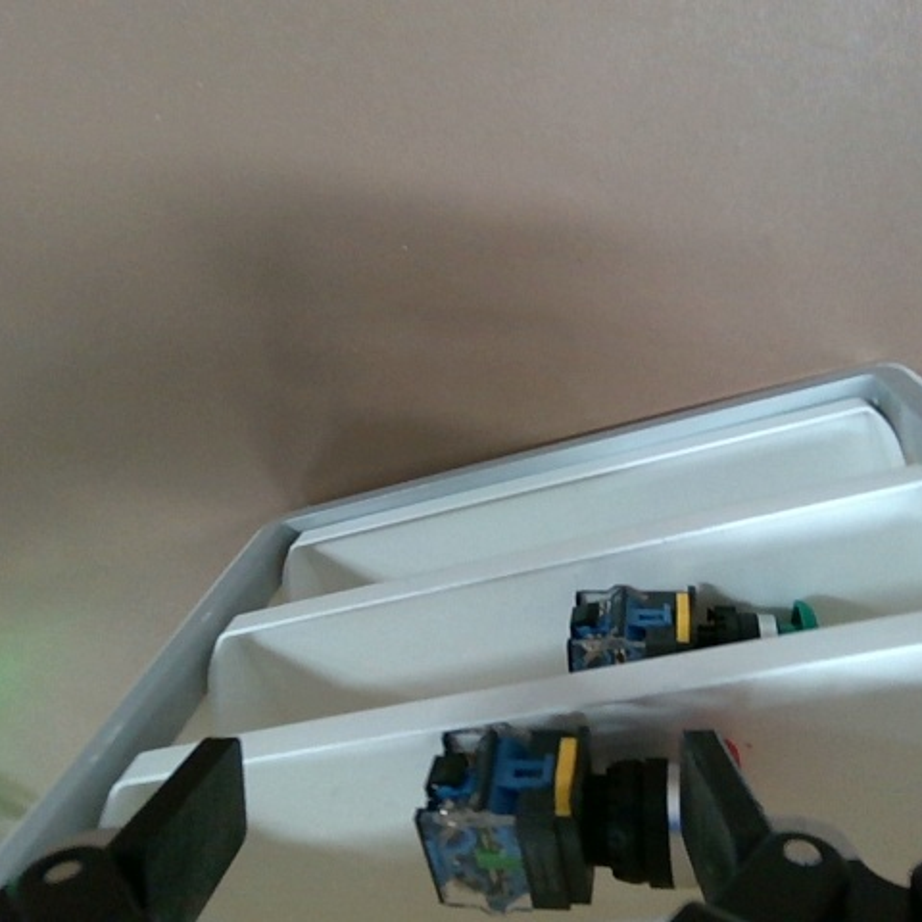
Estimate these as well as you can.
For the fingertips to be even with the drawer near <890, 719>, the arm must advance 0.01 m.
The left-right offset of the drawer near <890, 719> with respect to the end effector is 0.10 m to the right.
